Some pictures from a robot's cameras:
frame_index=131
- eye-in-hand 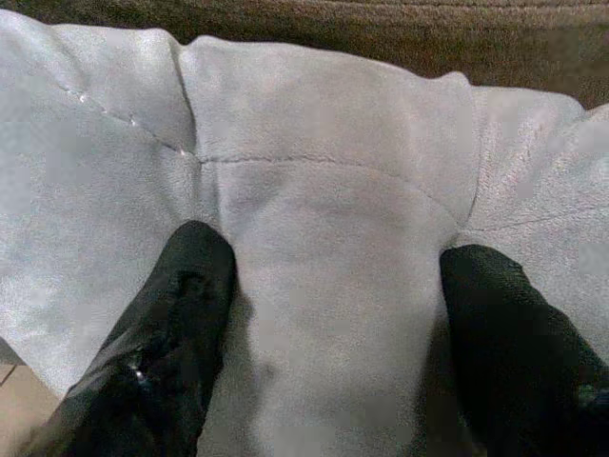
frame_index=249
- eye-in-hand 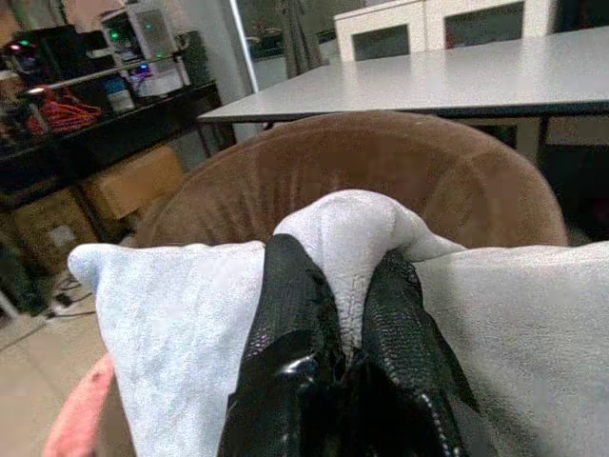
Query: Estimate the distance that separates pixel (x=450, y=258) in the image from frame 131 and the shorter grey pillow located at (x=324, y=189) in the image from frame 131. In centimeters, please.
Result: 3.3 centimetres
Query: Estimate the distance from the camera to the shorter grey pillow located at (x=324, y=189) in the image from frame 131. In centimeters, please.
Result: 8.5 centimetres
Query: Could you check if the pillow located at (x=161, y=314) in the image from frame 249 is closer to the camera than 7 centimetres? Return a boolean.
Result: false
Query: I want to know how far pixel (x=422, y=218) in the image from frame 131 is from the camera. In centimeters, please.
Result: 8.9 centimetres
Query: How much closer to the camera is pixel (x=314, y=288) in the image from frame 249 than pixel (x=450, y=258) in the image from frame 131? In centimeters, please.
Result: 2.1 centimetres
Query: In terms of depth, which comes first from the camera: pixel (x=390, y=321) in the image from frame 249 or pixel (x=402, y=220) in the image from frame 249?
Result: pixel (x=390, y=321) in the image from frame 249
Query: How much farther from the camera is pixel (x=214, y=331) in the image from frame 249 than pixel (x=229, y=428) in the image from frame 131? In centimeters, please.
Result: 2.1 centimetres
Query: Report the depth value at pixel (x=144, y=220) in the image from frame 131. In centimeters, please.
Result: 9.2 centimetres
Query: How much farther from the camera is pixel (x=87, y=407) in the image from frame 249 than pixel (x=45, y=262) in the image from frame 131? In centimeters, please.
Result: 70.2 centimetres
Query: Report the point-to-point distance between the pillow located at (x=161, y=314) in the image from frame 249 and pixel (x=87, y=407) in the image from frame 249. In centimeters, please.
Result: 85.8 centimetres
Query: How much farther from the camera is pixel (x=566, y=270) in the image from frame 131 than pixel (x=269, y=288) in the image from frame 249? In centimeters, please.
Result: 2.6 centimetres
